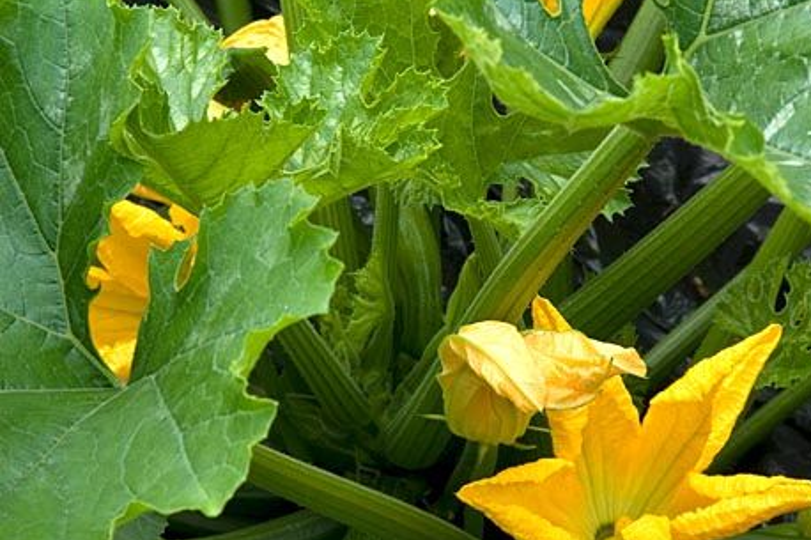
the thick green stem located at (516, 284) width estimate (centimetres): 2.0
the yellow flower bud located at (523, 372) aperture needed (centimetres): 4.5
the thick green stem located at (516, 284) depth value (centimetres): 118.5
